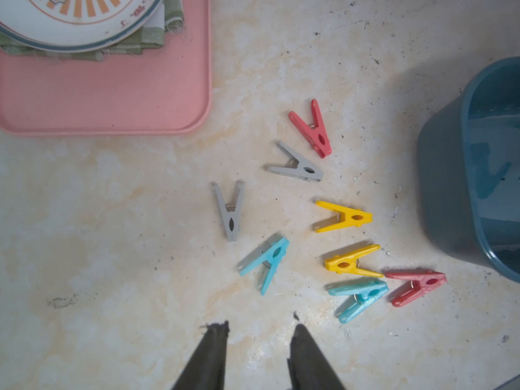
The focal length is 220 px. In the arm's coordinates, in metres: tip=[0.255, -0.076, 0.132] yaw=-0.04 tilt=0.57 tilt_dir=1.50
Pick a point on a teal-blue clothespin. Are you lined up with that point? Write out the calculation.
Teal-blue clothespin: pixel (272, 256)
Going straight down, the gripper lands at: (248, 272)
Offset right in the image: about 0.023 m
Offset up in the image: about 0.015 m
Image right, in the arm's axes = (cos(yaw), sin(yaw)) = (cos(-0.04), sin(-0.04)) = (0.999, -0.040)
Image up, in the arm's axes = (-sin(yaw), cos(yaw)) = (0.040, 0.999)
Move = offset right * image right + offset up * image up = 0.023 * (0.999, -0.040) + 0.015 * (0.040, 0.999) = (0.024, 0.014) m
Goal = tip + move = (0.255, -0.076) + (0.024, 0.014) = (0.279, -0.062) m
Length of the move = sqrt(0.024^2 + 0.014^2) = 0.028 m
Lined up (within 0.02 m)? 0.028 >= 0.02, so no
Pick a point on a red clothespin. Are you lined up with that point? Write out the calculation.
Red clothespin: pixel (313, 132)
Going straight down, the gripper lands at: (248, 272)
Offset right in the image: about 0.065 m
Offset up in the image: about 0.129 m
Image right, in the arm's axes = (cos(yaw), sin(yaw)) = (cos(-0.04), sin(-0.04)) = (0.999, -0.040)
Image up, in the arm's axes = (-sin(yaw), cos(yaw)) = (0.040, 0.999)
Move = offset right * image right + offset up * image up = 0.065 * (0.999, -0.040) + 0.129 * (0.040, 0.999) = (0.070, 0.126) m
Goal = tip + move = (0.255, -0.076) + (0.070, 0.126) = (0.325, 0.050) m
Length of the move = sqrt(0.070^2 + 0.126^2) = 0.144 m
Lined up (within 0.02 m)? 0.144 >= 0.02, so no
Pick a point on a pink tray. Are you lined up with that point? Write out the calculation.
Pink tray: pixel (147, 94)
Going straight down, the gripper lands at: (248, 272)
Offset right in the image: about -0.104 m
Offset up in the image: about 0.170 m
Image right, in the arm's axes = (cos(yaw), sin(yaw)) = (cos(-0.04), sin(-0.04)) = (0.999, -0.040)
Image up, in the arm's axes = (-sin(yaw), cos(yaw)) = (0.040, 0.999)
Move = offset right * image right + offset up * image up = -0.104 * (0.999, -0.040) + 0.170 * (0.040, 0.999) = (-0.097, 0.174) m
Goal = tip + move = (0.255, -0.076) + (-0.097, 0.174) = (0.158, 0.098) m
Length of the move = sqrt((-0.097)^2 + 0.174^2) = 0.199 m
Lined up (within 0.02 m)? 0.199 >= 0.02, so no
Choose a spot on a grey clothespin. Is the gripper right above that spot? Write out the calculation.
Grey clothespin: pixel (303, 169)
Going straight down, the gripper lands at: (248, 272)
Offset right in the image: about 0.053 m
Offset up in the image: about 0.093 m
Image right, in the arm's axes = (cos(yaw), sin(yaw)) = (cos(-0.04), sin(-0.04)) = (0.999, -0.040)
Image up, in the arm's axes = (-sin(yaw), cos(yaw)) = (0.040, 0.999)
Move = offset right * image right + offset up * image up = 0.053 * (0.999, -0.040) + 0.093 * (0.040, 0.999) = (0.057, 0.091) m
Goal = tip + move = (0.255, -0.076) + (0.057, 0.091) = (0.312, 0.015) m
Length of the move = sqrt(0.057^2 + 0.091^2) = 0.107 m
Lined up (within 0.02 m)? 0.107 >= 0.02, so no
